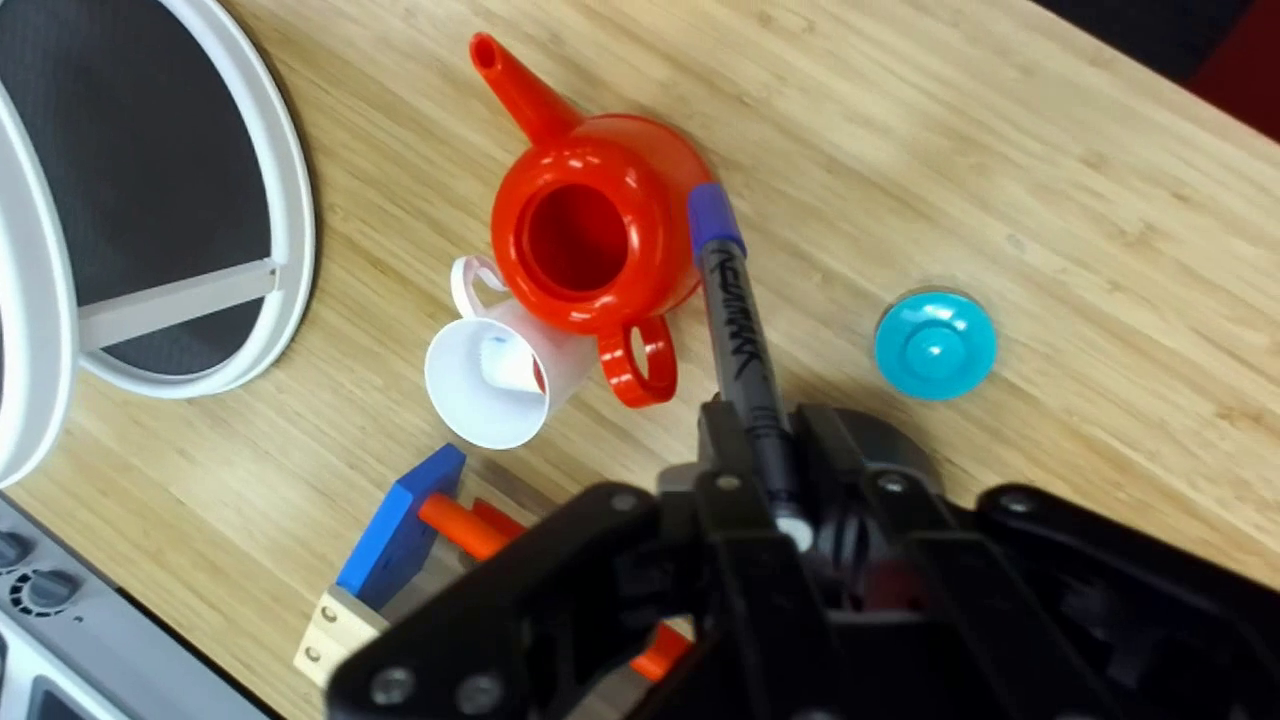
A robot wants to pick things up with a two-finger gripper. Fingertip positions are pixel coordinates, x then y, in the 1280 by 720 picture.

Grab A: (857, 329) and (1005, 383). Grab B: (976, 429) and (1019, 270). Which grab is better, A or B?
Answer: A

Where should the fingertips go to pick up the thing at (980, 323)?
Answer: [[854, 345], [1018, 337]]

